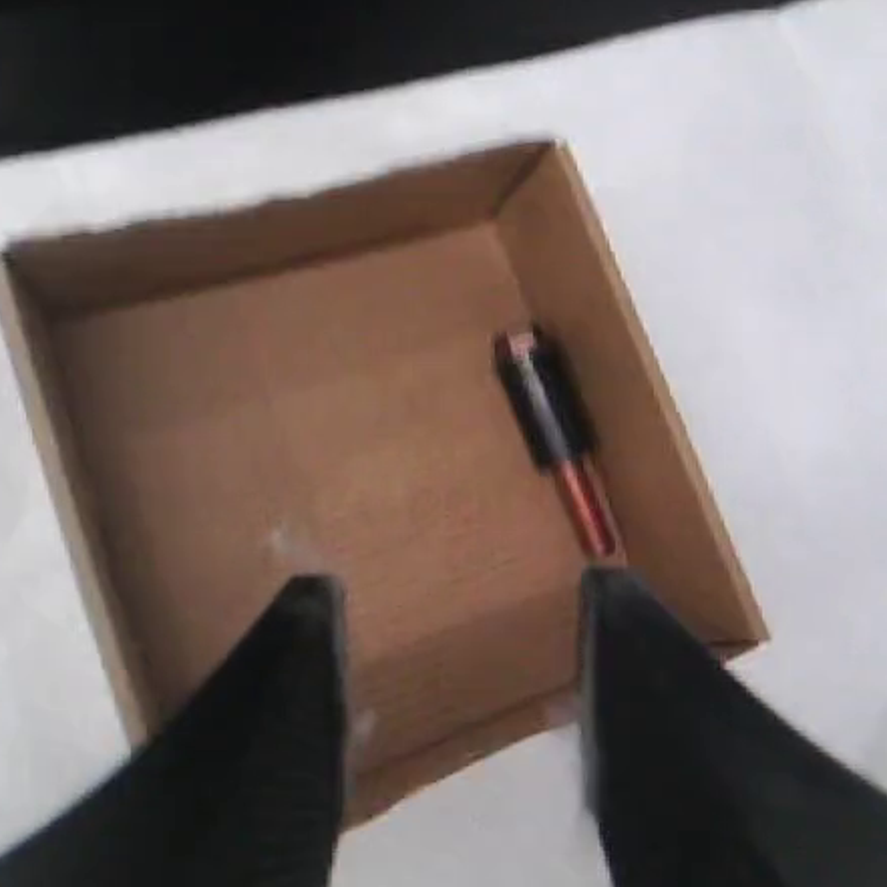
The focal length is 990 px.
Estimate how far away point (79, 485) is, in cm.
24.1
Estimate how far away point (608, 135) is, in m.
0.332
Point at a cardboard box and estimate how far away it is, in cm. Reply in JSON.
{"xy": [262, 393], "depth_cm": 28.1}
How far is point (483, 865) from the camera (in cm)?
26.5
